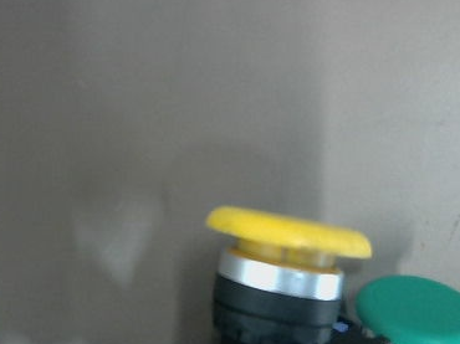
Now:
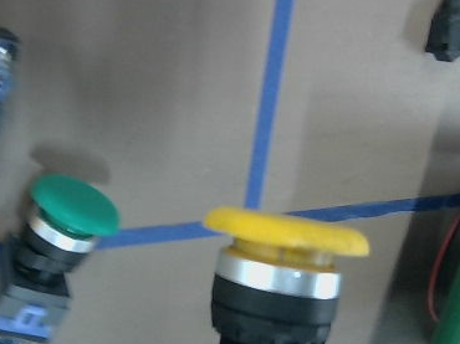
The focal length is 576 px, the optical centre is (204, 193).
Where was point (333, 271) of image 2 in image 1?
moved
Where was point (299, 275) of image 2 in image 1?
moved
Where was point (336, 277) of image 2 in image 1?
moved
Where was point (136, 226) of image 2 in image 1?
hidden
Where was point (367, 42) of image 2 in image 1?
out of view
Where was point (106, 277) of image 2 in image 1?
out of view
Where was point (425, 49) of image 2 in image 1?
out of view
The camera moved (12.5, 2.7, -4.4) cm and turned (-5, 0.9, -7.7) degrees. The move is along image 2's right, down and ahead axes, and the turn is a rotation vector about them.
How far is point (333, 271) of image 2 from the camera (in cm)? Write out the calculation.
Match in image 1: it moved, so can't triangulate
Estimated depth ≈ 12.6 cm
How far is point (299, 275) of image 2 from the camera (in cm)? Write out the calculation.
Match in image 1: it moved, so can't triangulate
Estimated depth ≈ 12.2 cm
